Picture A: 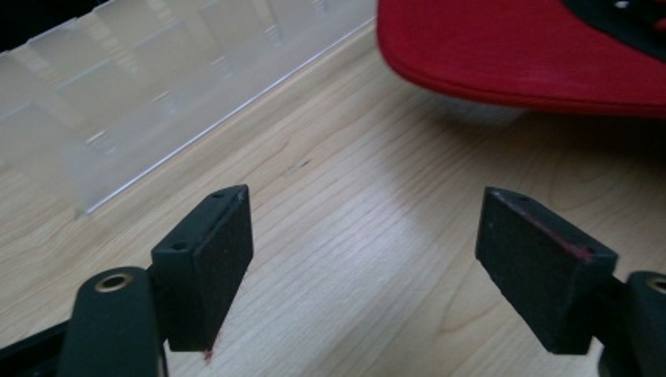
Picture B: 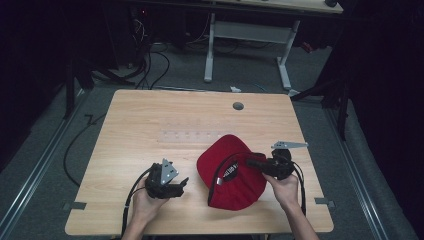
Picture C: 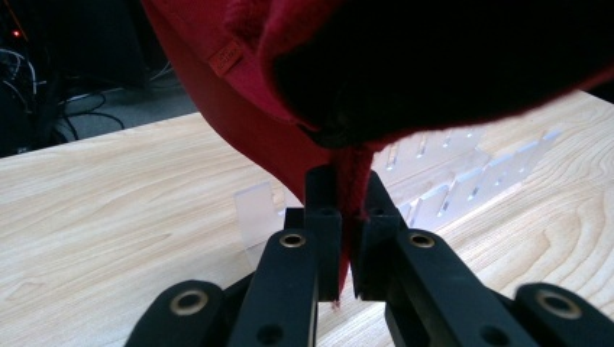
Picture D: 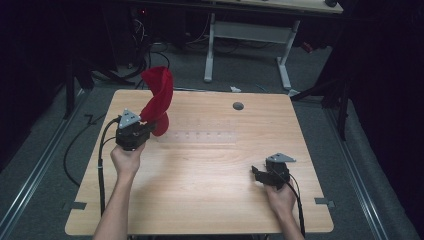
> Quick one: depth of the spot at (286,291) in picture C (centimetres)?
approximately 5.7cm
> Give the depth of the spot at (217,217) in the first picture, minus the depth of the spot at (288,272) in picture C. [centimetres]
2.2cm
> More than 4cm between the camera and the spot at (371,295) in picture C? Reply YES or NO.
YES
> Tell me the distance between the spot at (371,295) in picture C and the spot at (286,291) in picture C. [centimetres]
approximately 3.7cm
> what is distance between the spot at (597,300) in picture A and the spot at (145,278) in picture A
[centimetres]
approximately 9.2cm
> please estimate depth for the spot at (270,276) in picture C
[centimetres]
approximately 6.1cm
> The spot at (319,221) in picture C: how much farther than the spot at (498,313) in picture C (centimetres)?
approximately 2.6cm
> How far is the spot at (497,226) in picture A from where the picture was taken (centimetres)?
approximately 9.8cm
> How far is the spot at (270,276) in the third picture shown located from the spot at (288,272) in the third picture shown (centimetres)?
approximately 0.4cm
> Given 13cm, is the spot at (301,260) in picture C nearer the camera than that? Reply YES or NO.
YES
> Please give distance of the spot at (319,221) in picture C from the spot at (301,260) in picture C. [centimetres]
approximately 1.5cm
